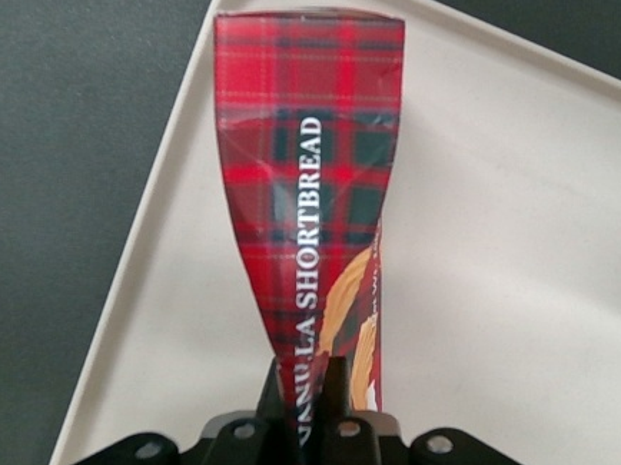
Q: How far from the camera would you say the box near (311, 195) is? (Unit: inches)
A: About 4.3 inches from the camera.
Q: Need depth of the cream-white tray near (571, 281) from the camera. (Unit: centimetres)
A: Looks like 23.4 centimetres.
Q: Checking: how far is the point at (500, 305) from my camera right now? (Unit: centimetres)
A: 23.3 centimetres or so.
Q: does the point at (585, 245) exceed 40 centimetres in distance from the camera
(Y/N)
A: N
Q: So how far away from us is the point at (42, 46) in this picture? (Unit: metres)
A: Somewhere near 0.211 metres.
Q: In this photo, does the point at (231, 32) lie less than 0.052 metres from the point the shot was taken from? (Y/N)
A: N
